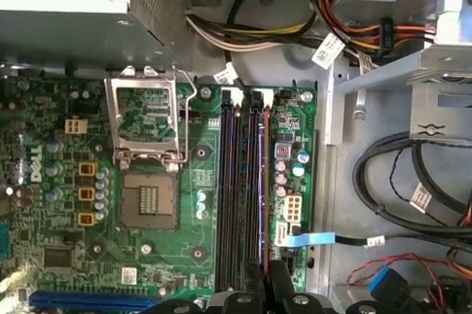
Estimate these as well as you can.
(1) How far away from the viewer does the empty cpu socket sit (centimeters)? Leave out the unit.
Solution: 28.2
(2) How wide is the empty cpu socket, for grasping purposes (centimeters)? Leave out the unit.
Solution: 4.0
